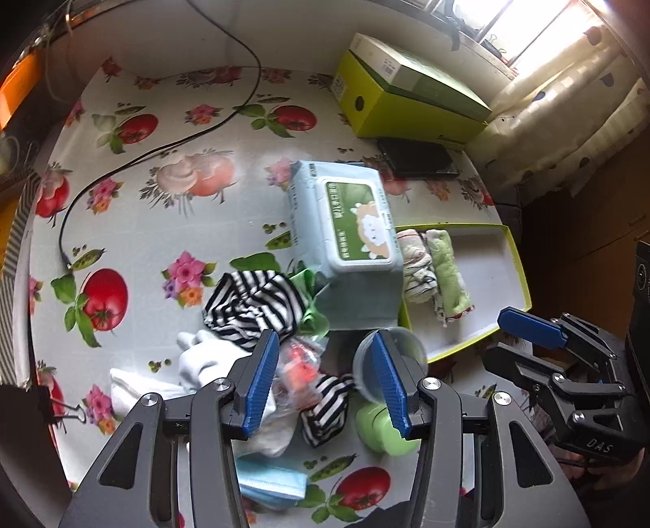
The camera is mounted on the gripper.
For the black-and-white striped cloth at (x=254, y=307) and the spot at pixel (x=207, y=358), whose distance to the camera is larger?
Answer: the black-and-white striped cloth at (x=254, y=307)
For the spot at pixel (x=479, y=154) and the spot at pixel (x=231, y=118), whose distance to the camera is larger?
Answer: the spot at pixel (x=479, y=154)
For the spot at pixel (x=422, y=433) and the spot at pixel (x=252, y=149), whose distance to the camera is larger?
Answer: the spot at pixel (x=252, y=149)
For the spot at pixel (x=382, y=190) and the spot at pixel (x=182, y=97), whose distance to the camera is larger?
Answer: the spot at pixel (x=182, y=97)
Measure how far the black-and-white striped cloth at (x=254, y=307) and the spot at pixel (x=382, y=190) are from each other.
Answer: ~0.172 metres
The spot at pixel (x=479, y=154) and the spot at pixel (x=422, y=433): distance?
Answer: ~0.581 metres
